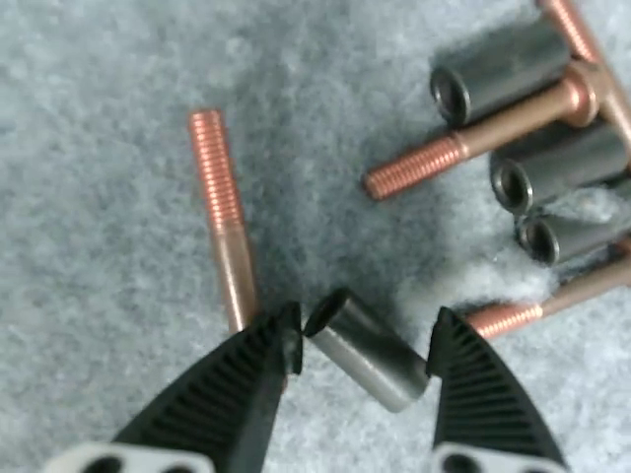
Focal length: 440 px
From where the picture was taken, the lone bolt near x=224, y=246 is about 11.7 centimeters away.
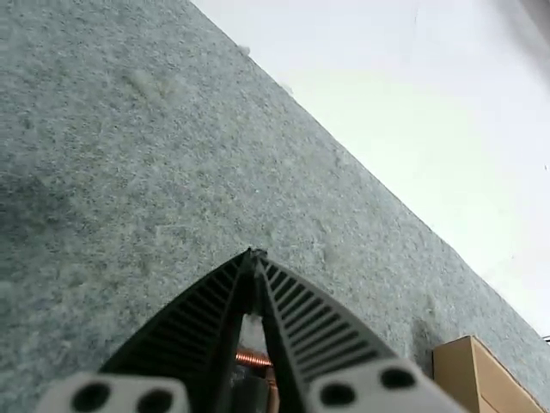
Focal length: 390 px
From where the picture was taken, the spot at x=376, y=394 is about 6.9 centimeters away.
